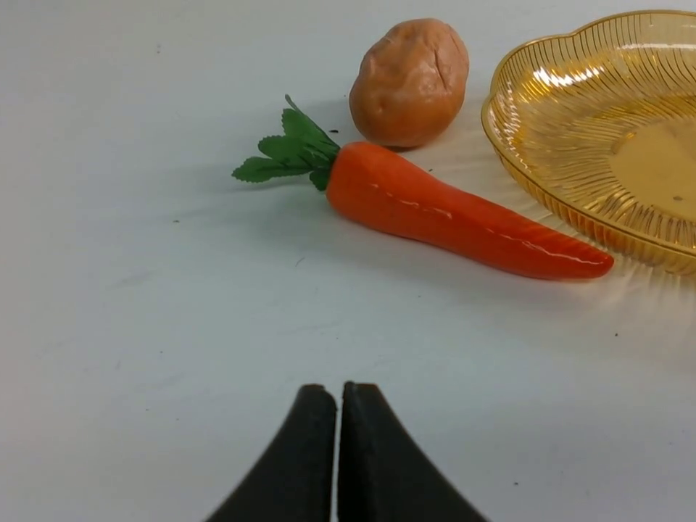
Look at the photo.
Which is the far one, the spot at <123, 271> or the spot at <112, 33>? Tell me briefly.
That would be the spot at <112, 33>.
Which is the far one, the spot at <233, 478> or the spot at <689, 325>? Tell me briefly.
That would be the spot at <689, 325>.
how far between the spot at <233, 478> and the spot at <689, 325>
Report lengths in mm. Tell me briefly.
About 197 mm, straight-line.
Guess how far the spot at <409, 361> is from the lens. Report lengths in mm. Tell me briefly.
Maybe 274 mm.
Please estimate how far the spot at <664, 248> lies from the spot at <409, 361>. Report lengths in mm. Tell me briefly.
109 mm or so.
